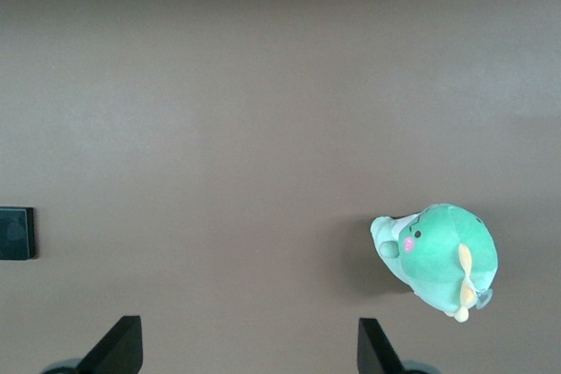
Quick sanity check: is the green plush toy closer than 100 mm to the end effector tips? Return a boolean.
false
